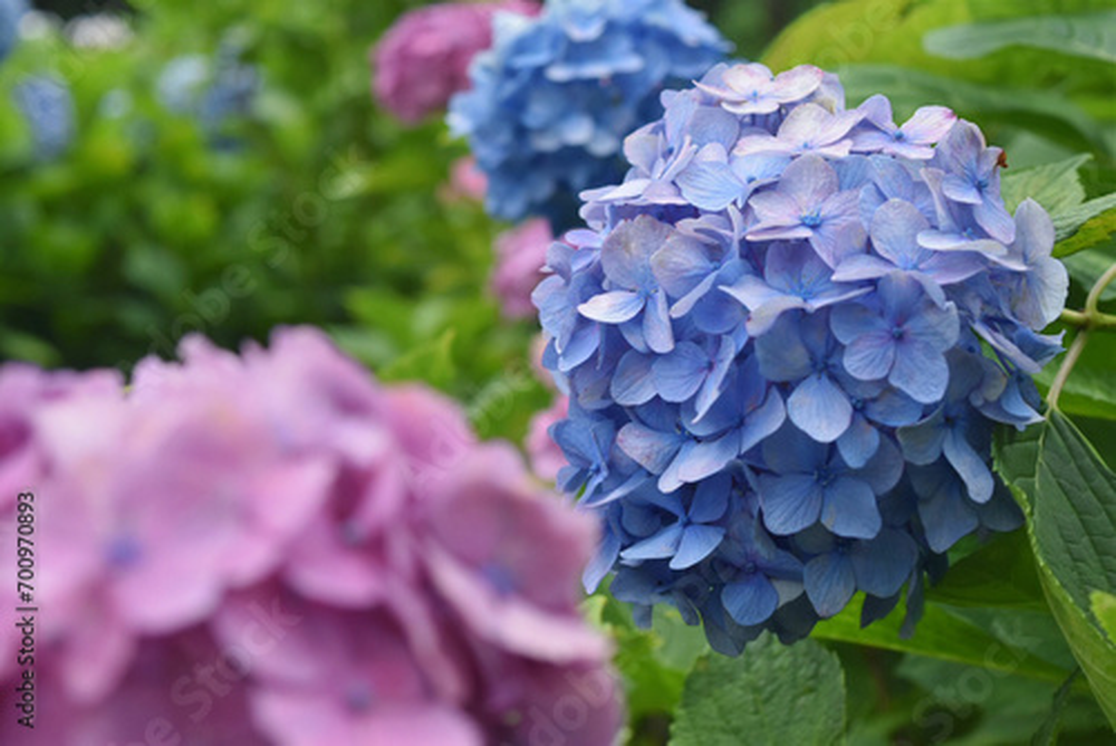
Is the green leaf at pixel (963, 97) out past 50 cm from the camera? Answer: yes
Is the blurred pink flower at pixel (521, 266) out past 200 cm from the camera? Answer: no
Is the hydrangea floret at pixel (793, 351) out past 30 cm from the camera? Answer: yes
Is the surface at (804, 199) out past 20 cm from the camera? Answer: yes
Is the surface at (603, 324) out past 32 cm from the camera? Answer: yes
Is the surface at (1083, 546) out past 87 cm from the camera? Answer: no
